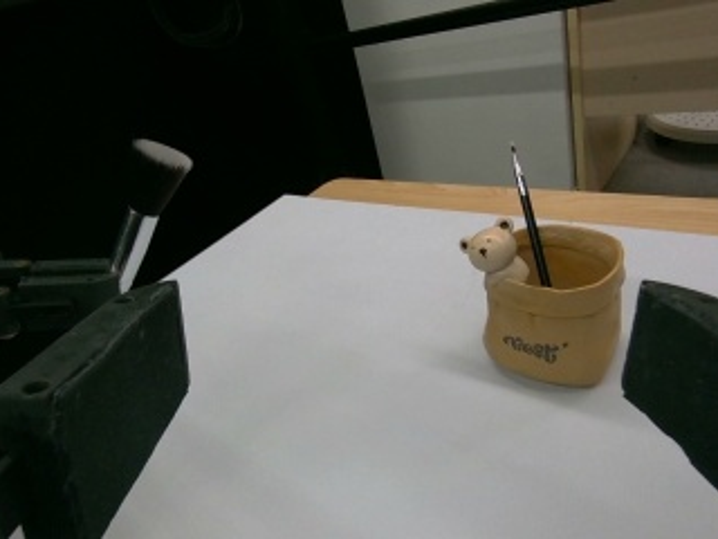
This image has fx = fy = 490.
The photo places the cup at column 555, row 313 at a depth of 265 mm.
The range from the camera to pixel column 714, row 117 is 1649 mm.
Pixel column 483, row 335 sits 322 mm from the camera.
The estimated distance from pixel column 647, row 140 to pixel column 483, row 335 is 1936 mm.
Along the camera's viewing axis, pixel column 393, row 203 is 629 mm out.
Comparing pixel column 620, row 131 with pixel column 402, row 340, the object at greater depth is pixel column 620, row 131.
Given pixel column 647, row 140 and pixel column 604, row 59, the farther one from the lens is pixel column 647, row 140.
